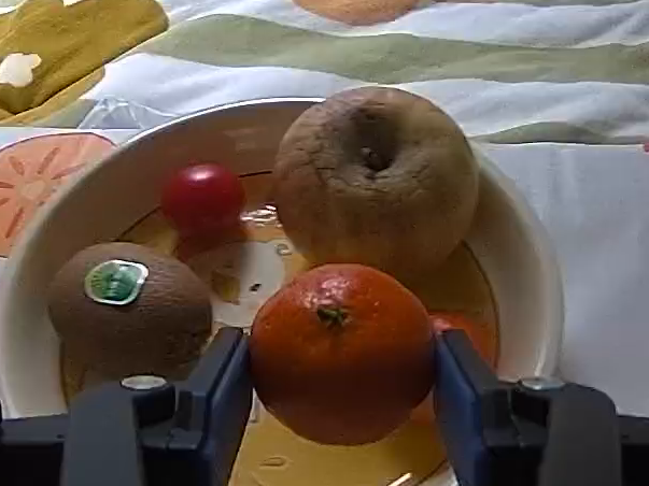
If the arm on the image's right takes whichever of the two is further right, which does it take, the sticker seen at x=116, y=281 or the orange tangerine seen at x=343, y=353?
The orange tangerine.
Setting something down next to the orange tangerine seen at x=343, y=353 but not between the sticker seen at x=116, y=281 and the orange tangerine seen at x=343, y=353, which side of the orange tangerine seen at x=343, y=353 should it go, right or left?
Right.
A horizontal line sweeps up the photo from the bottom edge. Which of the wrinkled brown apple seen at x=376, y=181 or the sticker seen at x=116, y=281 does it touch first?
The sticker.
